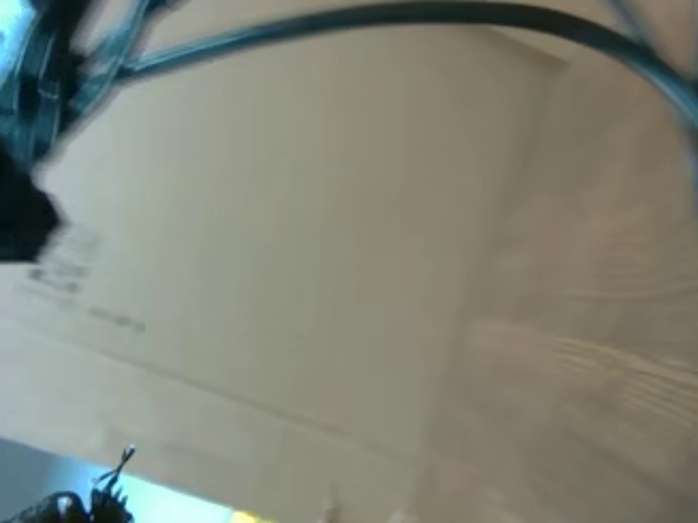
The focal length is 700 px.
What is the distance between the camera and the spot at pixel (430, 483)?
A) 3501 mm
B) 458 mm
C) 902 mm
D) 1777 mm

C) 902 mm

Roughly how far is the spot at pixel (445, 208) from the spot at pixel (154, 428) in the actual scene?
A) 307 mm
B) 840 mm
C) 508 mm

C) 508 mm

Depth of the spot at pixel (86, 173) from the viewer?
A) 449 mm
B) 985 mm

B) 985 mm

